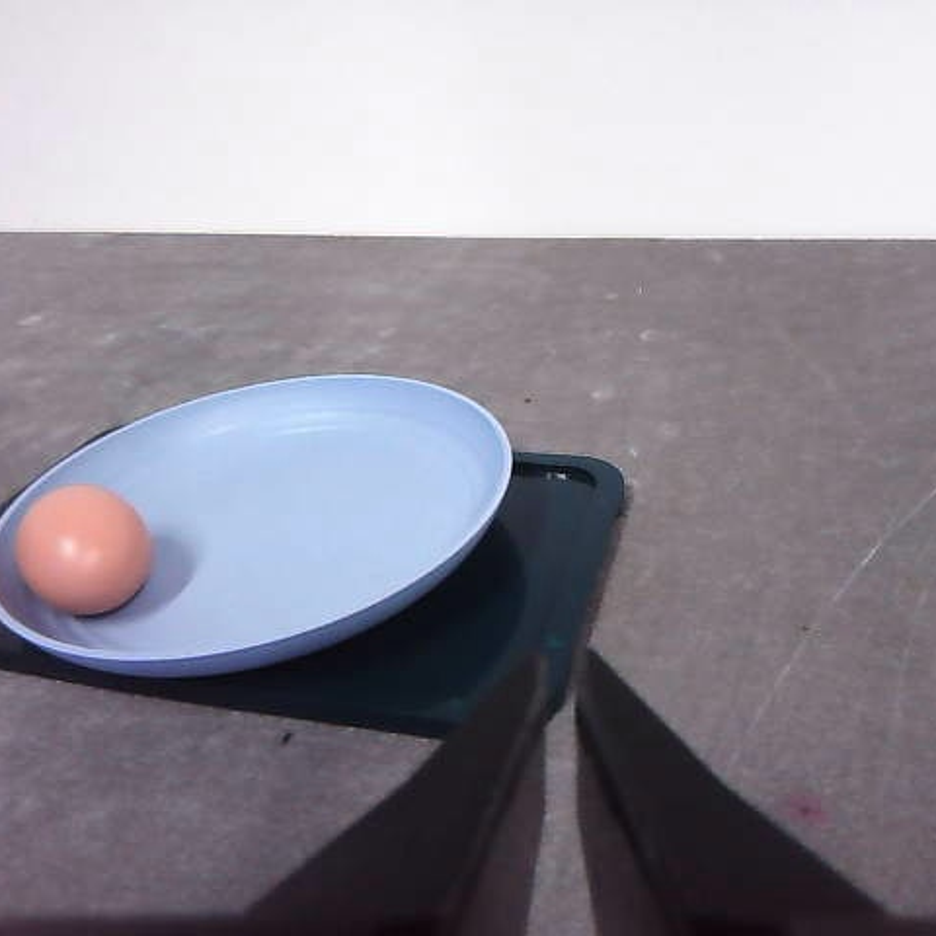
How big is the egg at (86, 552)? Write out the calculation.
Actual size ≈ 5.0 cm
Endpoints: (36, 502), (132, 598)
Size in pixels = √((132 - 36)² + (598 - 502)²) = 136 px
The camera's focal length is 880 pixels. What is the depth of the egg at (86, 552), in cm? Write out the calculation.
Depth = focal length × actual size / size in pixels = 880 × 5.0 / 136 = 32.4 cm
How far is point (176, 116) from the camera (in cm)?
73.3
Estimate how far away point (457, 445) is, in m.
0.394
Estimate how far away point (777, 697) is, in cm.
28.8
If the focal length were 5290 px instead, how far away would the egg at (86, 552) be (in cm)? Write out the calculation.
Depth = focal length × actual size / size in pixels = 5290 × 5.0 / 136 = 194.5 cm
